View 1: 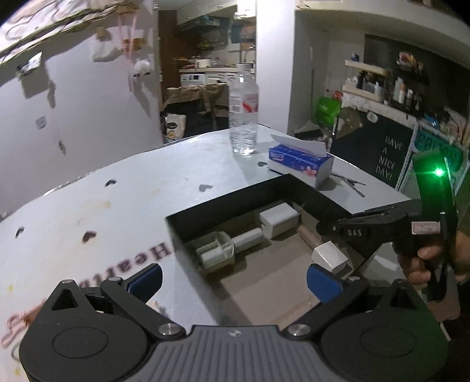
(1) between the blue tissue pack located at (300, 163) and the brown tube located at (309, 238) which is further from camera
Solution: the blue tissue pack
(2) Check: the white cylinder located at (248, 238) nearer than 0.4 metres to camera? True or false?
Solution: true
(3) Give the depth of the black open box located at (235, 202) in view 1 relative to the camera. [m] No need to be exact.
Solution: approx. 0.29 metres
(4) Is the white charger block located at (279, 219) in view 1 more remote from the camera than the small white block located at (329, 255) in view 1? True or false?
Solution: true
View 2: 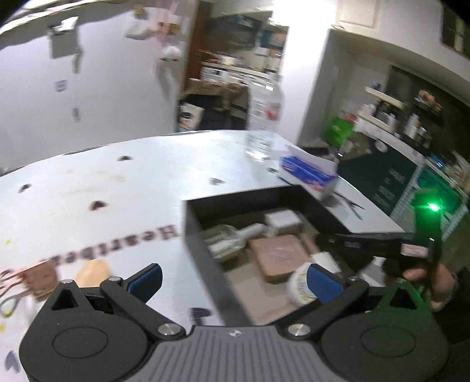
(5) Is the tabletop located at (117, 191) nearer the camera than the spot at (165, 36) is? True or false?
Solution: true
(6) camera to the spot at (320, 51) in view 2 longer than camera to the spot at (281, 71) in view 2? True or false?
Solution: false
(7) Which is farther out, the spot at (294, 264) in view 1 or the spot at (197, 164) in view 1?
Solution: the spot at (197, 164) in view 1
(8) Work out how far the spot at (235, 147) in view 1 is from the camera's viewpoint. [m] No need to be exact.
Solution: approx. 0.52 metres
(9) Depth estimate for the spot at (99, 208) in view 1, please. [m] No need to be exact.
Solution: approx. 0.36 metres
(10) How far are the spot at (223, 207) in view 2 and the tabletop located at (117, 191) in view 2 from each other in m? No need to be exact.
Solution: approx. 0.20 metres
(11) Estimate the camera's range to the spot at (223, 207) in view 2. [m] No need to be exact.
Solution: approx. 0.29 metres
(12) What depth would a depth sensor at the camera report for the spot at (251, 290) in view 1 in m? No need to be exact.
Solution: approx. 0.24 metres
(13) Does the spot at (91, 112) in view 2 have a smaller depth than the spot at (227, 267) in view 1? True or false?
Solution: false
